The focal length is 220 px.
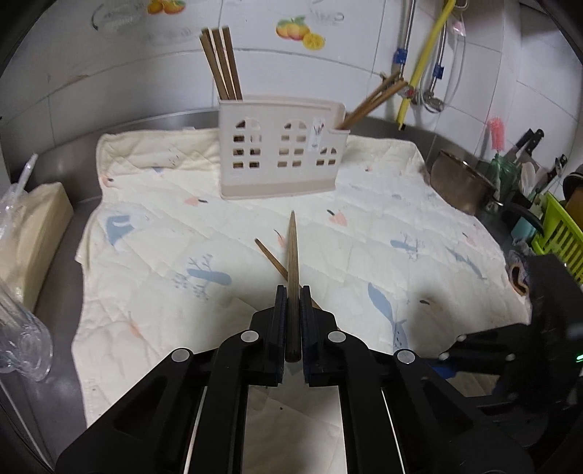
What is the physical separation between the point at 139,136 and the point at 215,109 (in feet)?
0.439

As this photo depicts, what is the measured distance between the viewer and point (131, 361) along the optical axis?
12.8 centimetres

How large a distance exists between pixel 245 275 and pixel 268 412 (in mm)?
133

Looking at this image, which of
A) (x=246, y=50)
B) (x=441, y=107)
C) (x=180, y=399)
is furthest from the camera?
(x=441, y=107)

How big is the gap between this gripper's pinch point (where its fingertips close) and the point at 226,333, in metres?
0.084

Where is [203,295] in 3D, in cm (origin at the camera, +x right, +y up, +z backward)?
(-8.5, -5.6, -19.4)

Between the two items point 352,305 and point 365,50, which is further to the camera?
point 365,50

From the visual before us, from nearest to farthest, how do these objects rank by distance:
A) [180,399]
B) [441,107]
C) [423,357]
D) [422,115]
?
[180,399] < [423,357] < [441,107] < [422,115]

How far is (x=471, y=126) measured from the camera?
1.448ft

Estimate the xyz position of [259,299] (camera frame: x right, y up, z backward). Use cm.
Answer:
(-3.2, -5.9, -20.2)

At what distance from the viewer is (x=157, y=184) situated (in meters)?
0.299

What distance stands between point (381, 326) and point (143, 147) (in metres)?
0.398

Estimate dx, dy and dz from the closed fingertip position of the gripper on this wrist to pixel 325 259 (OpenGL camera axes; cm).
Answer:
(3.6, 0.8, -12.2)

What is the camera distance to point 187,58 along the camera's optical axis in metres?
0.245

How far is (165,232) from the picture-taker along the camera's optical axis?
0.244m

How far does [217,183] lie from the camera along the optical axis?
0.335m

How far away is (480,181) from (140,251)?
60.2 cm

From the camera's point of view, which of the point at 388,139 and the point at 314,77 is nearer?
the point at 314,77

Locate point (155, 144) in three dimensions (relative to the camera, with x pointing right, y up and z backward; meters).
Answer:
(-0.215, 0.142, -0.279)

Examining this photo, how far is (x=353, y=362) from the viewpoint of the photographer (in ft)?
0.212

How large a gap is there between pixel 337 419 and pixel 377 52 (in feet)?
1.972

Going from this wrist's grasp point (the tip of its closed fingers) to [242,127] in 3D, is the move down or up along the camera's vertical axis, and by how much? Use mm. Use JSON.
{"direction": "up", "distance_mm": 168}

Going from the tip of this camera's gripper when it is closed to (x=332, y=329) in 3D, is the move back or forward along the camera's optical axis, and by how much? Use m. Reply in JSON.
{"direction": "back", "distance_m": 0.044}

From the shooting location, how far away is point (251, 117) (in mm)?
243

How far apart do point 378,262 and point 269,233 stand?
137 millimetres

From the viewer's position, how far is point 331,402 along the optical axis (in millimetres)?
137

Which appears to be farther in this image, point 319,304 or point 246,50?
point 246,50
